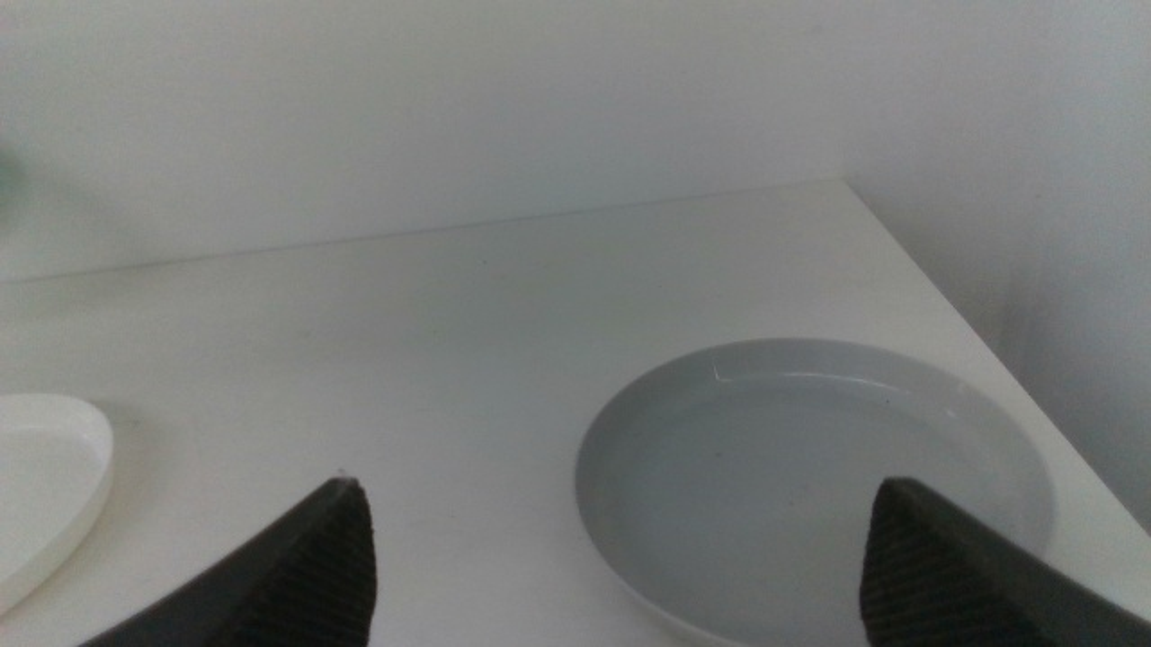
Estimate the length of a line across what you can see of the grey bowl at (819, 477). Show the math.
Physical span ≈ 18.9 cm
Edges: (576, 492), (1052, 492)
Span in the image = 1052 - 576 = 476 px
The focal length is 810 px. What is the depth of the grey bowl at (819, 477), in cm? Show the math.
Distance from the camera = focal length * physical span / span in the image = 810 * 18.9 / 476 = 32.2 cm
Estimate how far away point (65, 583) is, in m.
0.350
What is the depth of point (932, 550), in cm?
9.8
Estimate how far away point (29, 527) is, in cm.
37.9
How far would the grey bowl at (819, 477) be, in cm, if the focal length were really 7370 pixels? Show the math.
Distance from the camera = focal length * physical span / span in the image = 7370 * 18.9 / 476 = 292.6 cm
